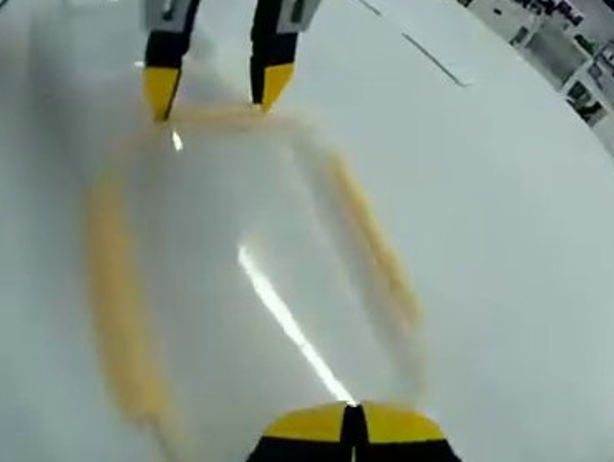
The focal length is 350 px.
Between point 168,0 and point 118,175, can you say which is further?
point 118,175

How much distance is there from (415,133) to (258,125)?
14.4 centimetres

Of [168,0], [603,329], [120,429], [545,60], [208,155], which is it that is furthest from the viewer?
[545,60]

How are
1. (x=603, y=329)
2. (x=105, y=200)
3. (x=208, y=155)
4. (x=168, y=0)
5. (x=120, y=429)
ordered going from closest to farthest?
(x=120, y=429) → (x=168, y=0) → (x=105, y=200) → (x=208, y=155) → (x=603, y=329)

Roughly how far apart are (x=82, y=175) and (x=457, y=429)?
0.829ft

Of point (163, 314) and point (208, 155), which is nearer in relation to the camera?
point (163, 314)

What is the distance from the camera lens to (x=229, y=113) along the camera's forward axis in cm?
22.7

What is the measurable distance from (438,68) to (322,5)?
178 millimetres

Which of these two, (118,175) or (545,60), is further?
(545,60)

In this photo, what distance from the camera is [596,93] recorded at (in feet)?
5.131

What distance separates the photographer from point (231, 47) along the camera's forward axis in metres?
0.273

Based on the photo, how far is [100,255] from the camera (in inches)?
5.88

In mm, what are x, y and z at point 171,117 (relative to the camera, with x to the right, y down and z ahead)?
(-90, -74, 209)

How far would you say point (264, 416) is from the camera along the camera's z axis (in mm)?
137

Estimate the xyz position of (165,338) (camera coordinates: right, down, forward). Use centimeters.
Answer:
(-6.4, 4.6, 14.1)

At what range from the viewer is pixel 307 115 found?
0.832 feet

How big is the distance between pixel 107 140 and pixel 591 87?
2.538m

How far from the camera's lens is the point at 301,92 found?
26.7 cm

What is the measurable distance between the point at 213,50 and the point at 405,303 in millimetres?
250

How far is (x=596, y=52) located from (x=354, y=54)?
19.591 feet

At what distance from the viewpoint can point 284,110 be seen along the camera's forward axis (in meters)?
0.247

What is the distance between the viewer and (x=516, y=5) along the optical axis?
168.6 cm

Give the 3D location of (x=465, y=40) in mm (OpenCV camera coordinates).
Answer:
(295, -381, 563)
